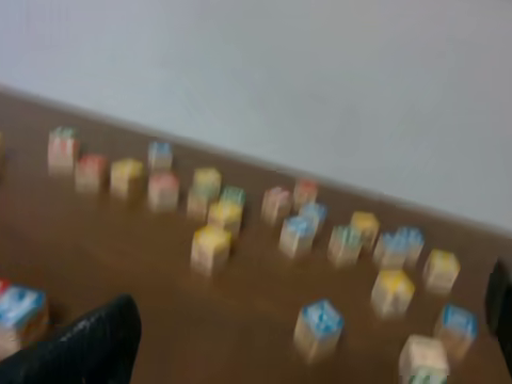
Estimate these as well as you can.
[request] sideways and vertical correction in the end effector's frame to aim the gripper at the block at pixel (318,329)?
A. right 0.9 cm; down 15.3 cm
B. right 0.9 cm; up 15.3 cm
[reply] A
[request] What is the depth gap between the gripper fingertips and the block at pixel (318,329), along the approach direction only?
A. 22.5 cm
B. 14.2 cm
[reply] B
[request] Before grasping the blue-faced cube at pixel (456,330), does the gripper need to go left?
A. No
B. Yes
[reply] A
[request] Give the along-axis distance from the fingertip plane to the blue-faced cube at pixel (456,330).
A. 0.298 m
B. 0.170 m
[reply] B
